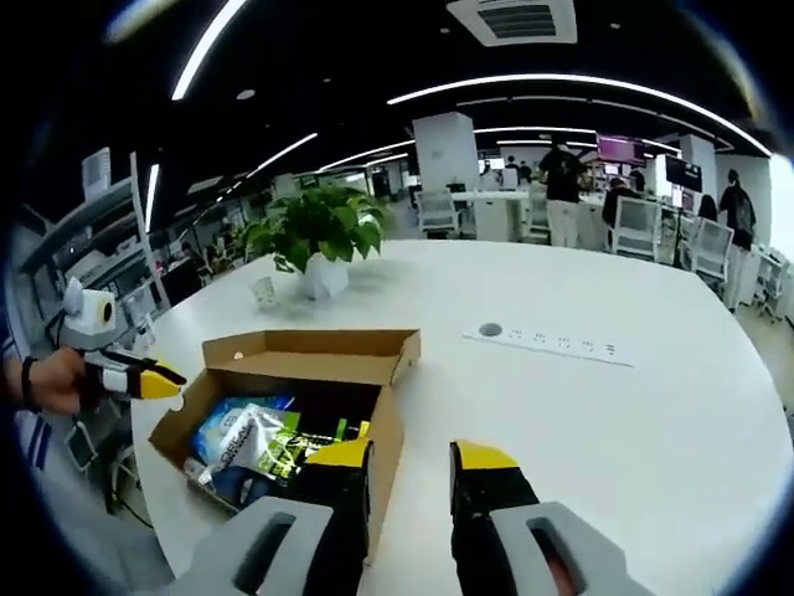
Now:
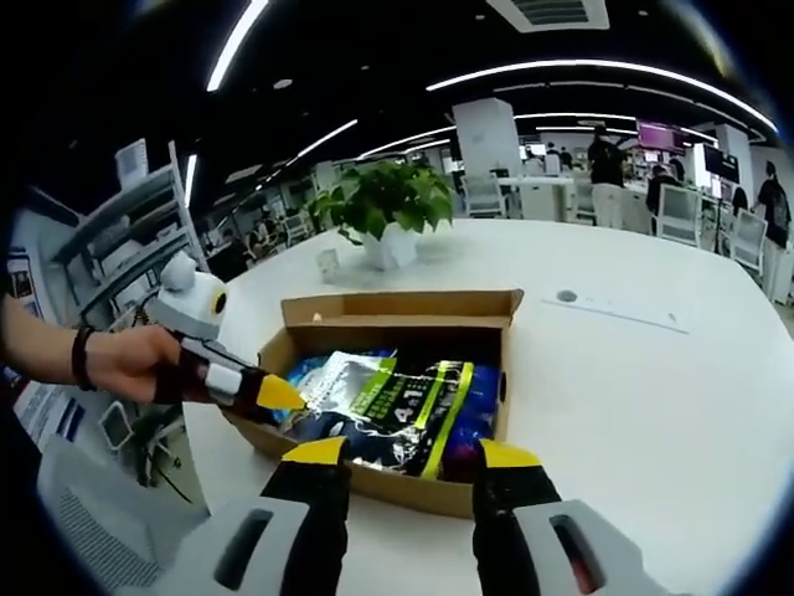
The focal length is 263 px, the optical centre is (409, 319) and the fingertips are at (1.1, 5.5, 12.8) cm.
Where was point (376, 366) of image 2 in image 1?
[278, 420]
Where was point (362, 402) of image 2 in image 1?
[268, 459]
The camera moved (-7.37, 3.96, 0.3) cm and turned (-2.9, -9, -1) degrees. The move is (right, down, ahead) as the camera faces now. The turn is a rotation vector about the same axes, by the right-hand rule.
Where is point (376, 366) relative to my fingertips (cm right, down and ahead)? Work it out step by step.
Same point in image 1: (278, 420)
Lens distortion: too large to triangulate
Estimated depth ≈ 25.4 cm
Right of the camera ≈ -3.2 cm
Down from the camera ≈ 4.7 cm
Offset = (right, down, depth) - fingertips = (-3.2, 4.7, 25.4) - (1.1, 5.5, 12.8) = (-4.3, -0.8, 12.6) cm
Between the fingers? no
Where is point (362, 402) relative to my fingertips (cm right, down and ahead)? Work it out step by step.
Same point in image 1: (268, 459)
Lens distortion: too large to triangulate
Estimated depth ≈ 21.5 cm
Right of the camera ≈ -4.0 cm
Down from the camera ≈ 7.2 cm
Offset = (right, down, depth) - fingertips = (-4.0, 7.2, 21.5) - (1.1, 5.5, 12.8) = (-5.1, 1.7, 8.7) cm
Between the fingers? no
